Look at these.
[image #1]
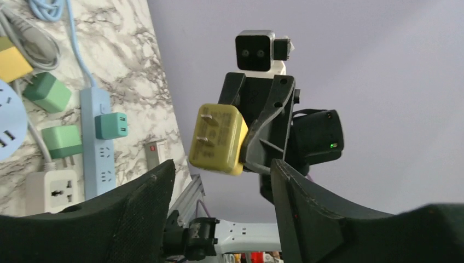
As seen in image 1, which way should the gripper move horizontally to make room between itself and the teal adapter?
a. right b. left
a.
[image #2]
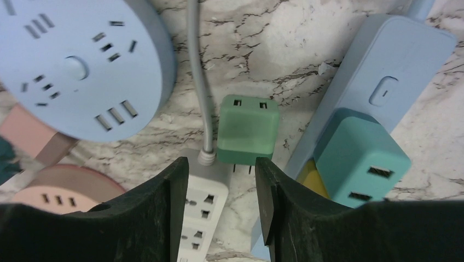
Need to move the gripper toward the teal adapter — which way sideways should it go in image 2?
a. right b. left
a.
